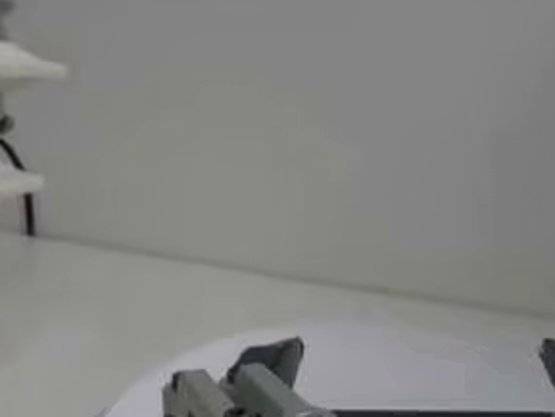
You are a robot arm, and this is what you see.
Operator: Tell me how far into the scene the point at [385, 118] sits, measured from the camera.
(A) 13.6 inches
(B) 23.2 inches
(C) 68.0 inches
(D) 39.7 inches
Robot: B
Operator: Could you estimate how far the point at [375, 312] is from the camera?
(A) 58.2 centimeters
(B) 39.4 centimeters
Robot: A
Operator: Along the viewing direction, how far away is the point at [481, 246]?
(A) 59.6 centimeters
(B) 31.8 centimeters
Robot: A
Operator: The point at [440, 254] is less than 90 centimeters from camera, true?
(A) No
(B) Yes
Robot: B
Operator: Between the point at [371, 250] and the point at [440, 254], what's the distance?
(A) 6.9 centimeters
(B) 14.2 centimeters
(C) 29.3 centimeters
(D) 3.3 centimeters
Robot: A
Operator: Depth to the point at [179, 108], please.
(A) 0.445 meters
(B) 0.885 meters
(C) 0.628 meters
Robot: C
